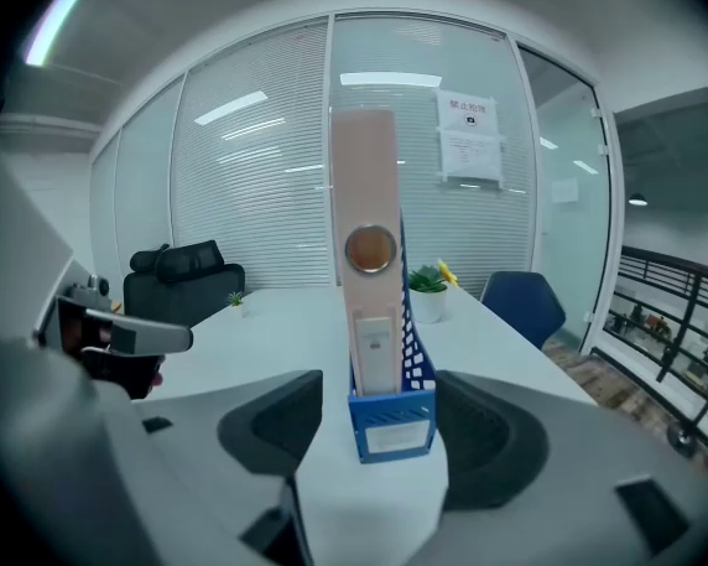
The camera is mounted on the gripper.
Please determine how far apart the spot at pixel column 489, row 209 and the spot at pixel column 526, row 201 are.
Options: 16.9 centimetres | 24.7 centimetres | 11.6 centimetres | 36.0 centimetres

24.7 centimetres

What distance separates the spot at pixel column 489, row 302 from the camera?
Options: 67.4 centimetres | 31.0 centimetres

67.4 centimetres

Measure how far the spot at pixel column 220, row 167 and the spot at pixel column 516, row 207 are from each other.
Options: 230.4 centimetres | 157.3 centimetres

157.3 centimetres

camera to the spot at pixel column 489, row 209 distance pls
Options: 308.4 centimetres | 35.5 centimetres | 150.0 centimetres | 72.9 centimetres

72.9 centimetres

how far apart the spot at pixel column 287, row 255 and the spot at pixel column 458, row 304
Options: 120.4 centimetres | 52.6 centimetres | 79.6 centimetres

79.6 centimetres

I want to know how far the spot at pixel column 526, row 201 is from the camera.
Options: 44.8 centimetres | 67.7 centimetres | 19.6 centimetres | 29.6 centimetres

67.7 centimetres

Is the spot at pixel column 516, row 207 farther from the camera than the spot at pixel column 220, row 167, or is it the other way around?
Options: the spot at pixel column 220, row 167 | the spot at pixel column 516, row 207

the spot at pixel column 220, row 167

